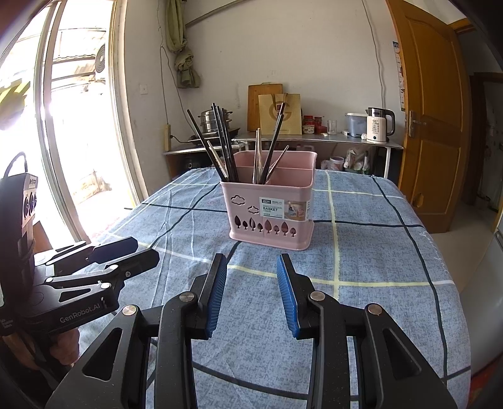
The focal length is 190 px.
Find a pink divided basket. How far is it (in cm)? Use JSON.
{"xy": [282, 223], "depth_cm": 30.2}
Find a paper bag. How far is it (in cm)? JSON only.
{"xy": [269, 104], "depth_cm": 127.2}
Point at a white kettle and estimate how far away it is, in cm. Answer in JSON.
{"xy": [378, 134], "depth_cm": 97.4}
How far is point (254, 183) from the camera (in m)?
0.29
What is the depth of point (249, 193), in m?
0.30
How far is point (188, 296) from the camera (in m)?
0.08
